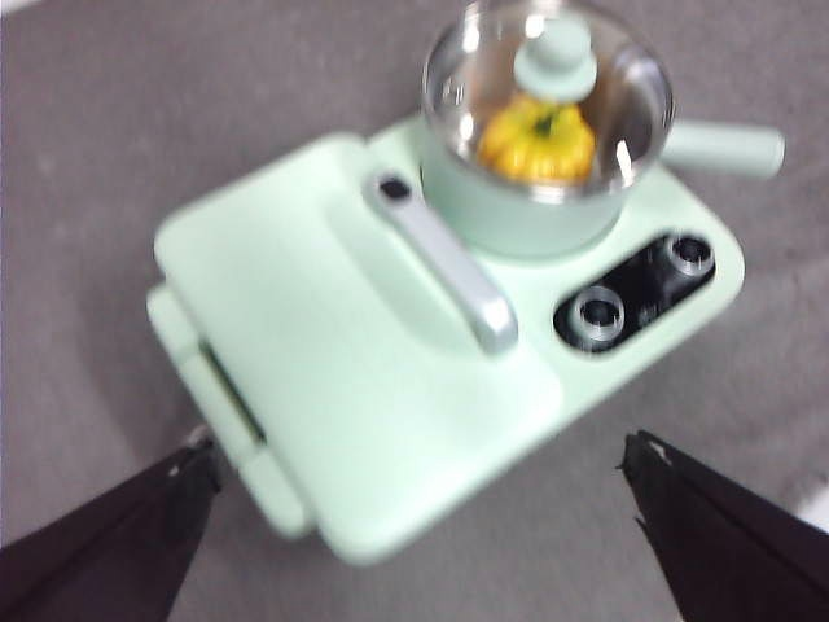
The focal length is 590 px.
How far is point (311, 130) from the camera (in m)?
0.527
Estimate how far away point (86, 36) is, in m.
0.558
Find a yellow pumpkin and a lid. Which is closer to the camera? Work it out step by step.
Yellow pumpkin: at (536, 141), depth: about 39.4 cm
Lid: at (560, 52), depth: about 32.8 cm
Depths: 32.8 < 39.4
Closer: lid
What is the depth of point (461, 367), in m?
0.353
